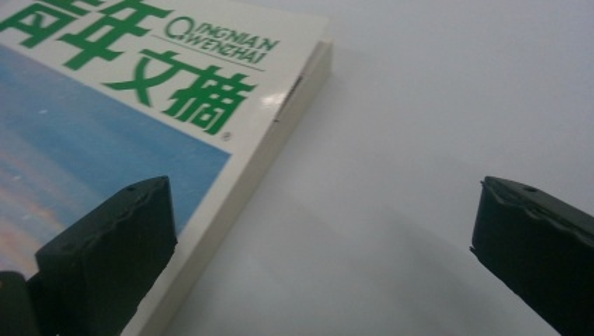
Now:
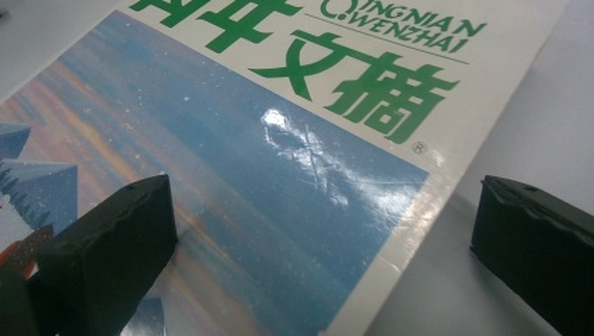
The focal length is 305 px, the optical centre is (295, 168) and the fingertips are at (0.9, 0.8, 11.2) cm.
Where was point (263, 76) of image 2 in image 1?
[113, 89]
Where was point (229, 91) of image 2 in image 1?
[82, 103]
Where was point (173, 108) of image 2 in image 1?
[29, 121]
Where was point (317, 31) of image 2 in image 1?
[160, 49]
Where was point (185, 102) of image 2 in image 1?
[42, 115]
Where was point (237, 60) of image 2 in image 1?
[91, 76]
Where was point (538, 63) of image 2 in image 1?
[335, 69]
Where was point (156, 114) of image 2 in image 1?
[13, 127]
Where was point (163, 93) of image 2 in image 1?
[20, 108]
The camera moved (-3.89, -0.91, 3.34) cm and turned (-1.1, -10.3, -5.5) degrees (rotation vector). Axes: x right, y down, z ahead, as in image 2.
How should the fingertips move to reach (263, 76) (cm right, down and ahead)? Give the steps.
Match in image 1: (113, 89)
Lens distortion: small
Without the rotation = (113, 89) rotated by (1.1, 10.3, 5.5) degrees = (188, 76)
Shift in x = 188 - 263 = -75 px
Pixels from centre = 188 - 295 = -107 px
Depth = (focal length * move right - pixels from centre * move ahead) / shift = (305 * (-3.89) - (-107) * 3.34) / (-75) = (-1186.45 - (-357.38)) / (-75) = -829.07 / (-75) = 11.1 cm
Right of the camera = (x - centre x) * depth / focal length = (263 - 295) * 11.1 / 305 = -1.2 cm
Down from the camera = (y - centre y) * depth / focal length = (76 - 168) * 11.1 / 305 = -3.3 cm
Offset = (right, down, depth) - fingertips = (-1.2, -3.3, 11.1) - (0.9, 0.8, 11.2) = (-2.1, -4.1, -0.1) cm
Between the fingers? no
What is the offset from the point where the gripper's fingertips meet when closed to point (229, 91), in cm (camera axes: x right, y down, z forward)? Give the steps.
Match in image 1: (82, 103)
Lens distortion: small
Without the rotation = (82, 103) rotated by (1.1, 10.3, 5.5) degrees = (161, 88)
Shift in x = 161 - 229 = -68 px
Pixels from centre = 161 - 295 = -134 px
Depth = (focal length * move right - pixels from centre * move ahead) / shift = (305 * (-3.89) - (-134) * 3.34) / (-68) = (-1186.45 - (-447.56)) / (-68) = -738.89 / (-68) = 10.9 cm
Right of the camera = (x - centre x) * depth / focal length = (229 - 295) * 10.9 / 305 = -2.4 cm
Down from the camera = (y - centre y) * depth / focal length = (91 - 168) * 10.9 / 305 = -2.8 cm
Offset = (right, down, depth) - fingertips = (-2.4, -2.8, 10.9) - (0.9, 0.8, 11.2) = (-3.3, -3.6, -0.3) cm
Between the fingers? no
